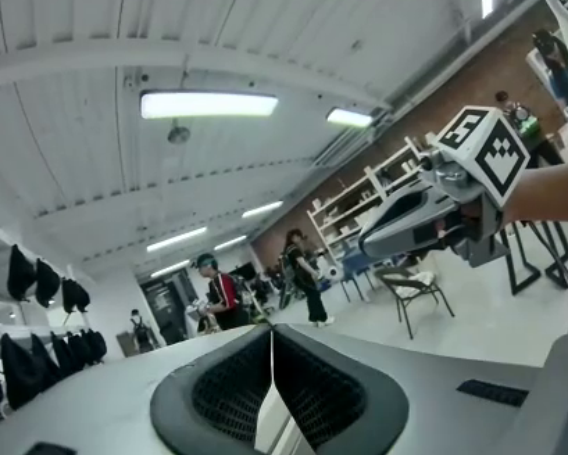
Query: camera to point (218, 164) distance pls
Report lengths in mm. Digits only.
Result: 3053
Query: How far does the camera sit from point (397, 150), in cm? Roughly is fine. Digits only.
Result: 385
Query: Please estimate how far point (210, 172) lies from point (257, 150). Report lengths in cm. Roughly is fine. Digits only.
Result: 84
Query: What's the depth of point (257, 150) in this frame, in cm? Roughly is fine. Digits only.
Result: 325
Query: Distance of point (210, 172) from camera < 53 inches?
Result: no
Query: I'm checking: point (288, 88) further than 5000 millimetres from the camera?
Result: no
